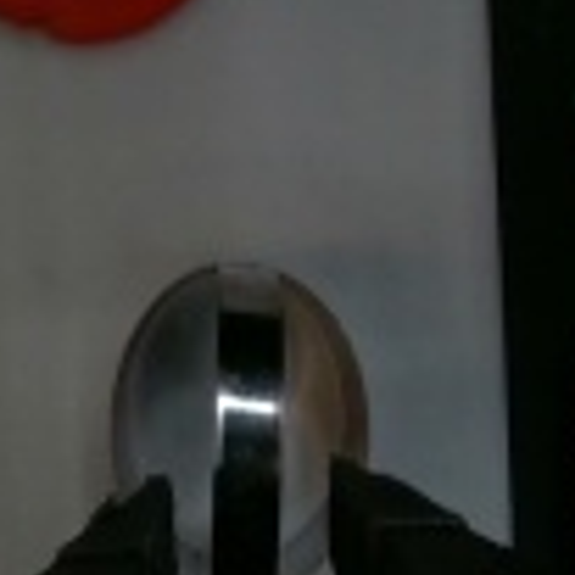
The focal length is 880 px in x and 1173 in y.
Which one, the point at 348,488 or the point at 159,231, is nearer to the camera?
the point at 348,488

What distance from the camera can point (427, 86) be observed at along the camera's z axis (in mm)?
232

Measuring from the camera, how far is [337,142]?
0.230m

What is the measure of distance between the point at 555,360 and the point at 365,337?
49 millimetres

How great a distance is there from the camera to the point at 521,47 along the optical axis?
235 millimetres

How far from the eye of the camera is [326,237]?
0.228m

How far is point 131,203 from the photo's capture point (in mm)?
225

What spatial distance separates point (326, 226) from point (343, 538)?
0.336 ft

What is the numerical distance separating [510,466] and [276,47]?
0.330 ft

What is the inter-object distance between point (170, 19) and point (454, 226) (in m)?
0.083

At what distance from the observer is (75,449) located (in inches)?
8.65

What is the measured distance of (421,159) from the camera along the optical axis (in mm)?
231

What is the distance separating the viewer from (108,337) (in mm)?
222

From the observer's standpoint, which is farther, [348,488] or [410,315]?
[410,315]

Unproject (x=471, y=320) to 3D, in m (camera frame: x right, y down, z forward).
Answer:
(0.047, 0.007, 0.230)

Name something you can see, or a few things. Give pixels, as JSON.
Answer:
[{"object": "cutter", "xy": [237, 404]}]

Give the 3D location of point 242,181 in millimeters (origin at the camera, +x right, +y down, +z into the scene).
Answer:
(-12, -20, 227)
